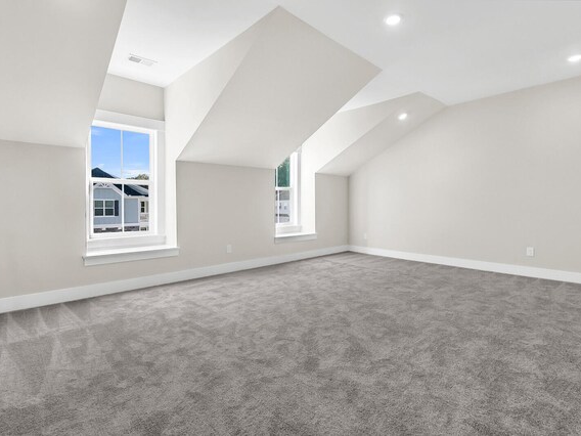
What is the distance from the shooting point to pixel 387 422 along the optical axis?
155 cm

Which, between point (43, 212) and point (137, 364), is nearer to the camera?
point (137, 364)

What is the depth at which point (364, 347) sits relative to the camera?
235 cm

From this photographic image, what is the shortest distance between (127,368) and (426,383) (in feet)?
6.00

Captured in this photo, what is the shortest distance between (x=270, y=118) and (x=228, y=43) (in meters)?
1.08

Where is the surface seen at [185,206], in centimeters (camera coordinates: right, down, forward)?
(-142, -16, 448)

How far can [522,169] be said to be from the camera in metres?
4.57

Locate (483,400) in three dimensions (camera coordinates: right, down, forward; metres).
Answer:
(1.02, 0.97, 1.70)

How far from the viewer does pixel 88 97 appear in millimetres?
3067

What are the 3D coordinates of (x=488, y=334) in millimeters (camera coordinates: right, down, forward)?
(1577, 924, 2548)

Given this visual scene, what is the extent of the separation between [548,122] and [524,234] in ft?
5.15

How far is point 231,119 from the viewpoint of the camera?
394cm

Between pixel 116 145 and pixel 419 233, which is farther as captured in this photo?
pixel 419 233

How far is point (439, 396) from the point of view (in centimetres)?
174

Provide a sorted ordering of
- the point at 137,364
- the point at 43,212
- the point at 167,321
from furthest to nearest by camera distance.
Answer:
the point at 43,212
the point at 167,321
the point at 137,364

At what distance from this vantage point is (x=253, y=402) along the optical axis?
1.72m

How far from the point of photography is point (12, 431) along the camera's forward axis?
5.03 ft

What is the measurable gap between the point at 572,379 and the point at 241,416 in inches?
75.8

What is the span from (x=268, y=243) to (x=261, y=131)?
6.32 feet

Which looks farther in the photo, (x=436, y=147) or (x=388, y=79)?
(x=436, y=147)

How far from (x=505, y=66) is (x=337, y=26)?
229 centimetres

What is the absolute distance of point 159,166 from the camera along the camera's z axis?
447 centimetres

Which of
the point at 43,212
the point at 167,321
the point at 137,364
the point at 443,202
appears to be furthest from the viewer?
the point at 443,202
